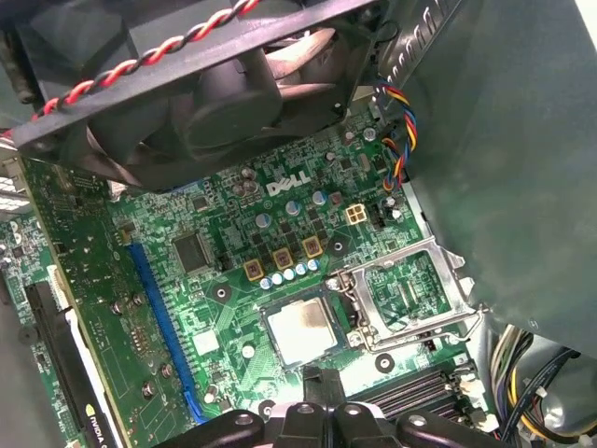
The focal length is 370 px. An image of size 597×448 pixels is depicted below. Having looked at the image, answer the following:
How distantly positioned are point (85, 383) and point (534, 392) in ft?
0.755

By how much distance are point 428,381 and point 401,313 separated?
0.042 metres

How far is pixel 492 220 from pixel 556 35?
7.9cm

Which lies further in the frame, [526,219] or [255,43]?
[526,219]

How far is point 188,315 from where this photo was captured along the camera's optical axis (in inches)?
8.68

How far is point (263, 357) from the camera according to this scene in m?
0.220

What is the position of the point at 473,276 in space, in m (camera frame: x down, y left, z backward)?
(0.026, -0.092, -0.194)

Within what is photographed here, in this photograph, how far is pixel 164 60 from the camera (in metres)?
0.078

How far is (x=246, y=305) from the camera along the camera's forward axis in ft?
0.726

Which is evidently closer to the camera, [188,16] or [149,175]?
[188,16]

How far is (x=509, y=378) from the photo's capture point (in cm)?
20.9

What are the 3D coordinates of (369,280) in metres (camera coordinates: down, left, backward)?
(0.031, -0.043, -0.222)

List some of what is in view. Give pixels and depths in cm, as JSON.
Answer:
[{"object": "green board", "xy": [233, 281], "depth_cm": 22.2}, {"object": "cpu", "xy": [300, 332], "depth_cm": 21.5}]

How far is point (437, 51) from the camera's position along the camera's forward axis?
14.5 centimetres

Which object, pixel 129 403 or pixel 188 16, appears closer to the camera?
pixel 188 16

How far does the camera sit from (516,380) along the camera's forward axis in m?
0.222

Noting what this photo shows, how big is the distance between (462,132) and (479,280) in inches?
3.19

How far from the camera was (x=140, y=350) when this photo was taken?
179mm
